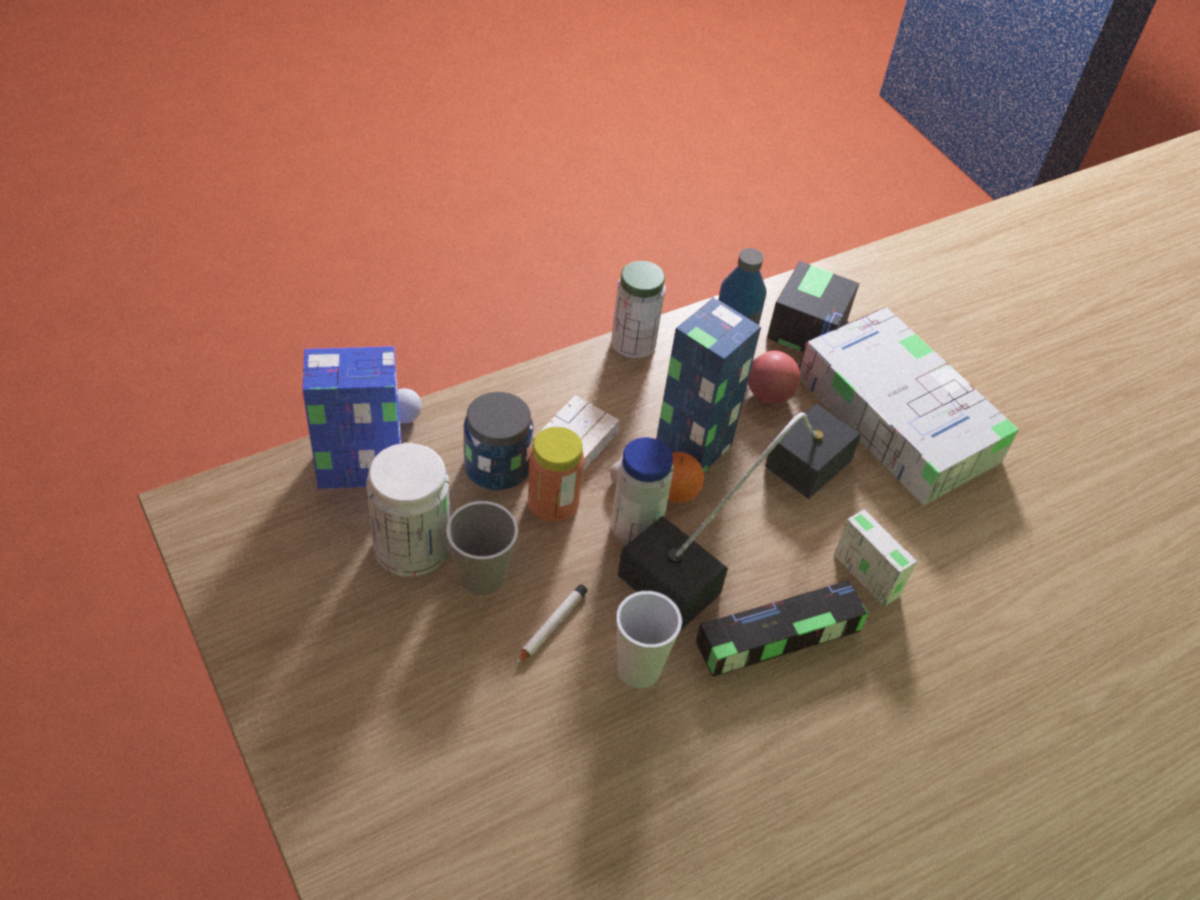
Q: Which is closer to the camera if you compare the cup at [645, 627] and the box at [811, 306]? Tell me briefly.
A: The cup is closest.
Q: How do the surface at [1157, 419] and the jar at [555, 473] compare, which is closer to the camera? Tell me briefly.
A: That would be the jar at [555, 473].
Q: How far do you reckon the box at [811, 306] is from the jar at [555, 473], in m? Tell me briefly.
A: Roughly 0.46 m in a straight line.
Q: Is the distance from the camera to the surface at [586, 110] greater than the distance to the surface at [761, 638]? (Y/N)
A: Y
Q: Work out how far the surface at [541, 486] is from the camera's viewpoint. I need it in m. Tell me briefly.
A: I'd estimate 1.41 m.
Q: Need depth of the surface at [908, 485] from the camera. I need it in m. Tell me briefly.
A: Its depth is about 1.53 m.
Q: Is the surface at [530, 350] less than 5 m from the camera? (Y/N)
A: Y
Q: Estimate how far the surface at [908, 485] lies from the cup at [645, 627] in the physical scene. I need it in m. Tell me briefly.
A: Roughly 0.41 m in a straight line.
